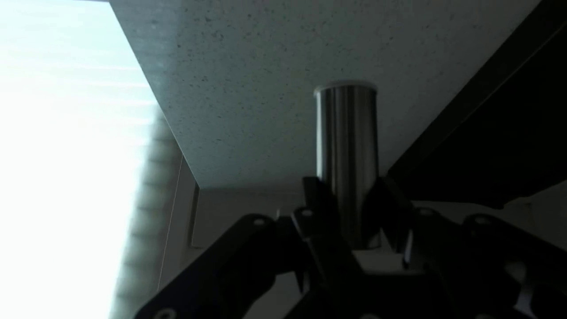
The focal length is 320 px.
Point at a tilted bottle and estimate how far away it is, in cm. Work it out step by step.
Pixel: (347, 133)
Endpoints: (316, 166), (378, 164)
Size in pixels = sqrt((378 - 316)^2 + (166 - 164)^2) = 62 px
Actual size: about 3.0 cm
Distance from the camera = focal length * actual size / size in pixels = 320 * 3.0 / 62 = 15.5 cm
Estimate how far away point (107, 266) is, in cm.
61.3
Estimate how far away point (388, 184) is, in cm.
15.3
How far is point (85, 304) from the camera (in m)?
0.586
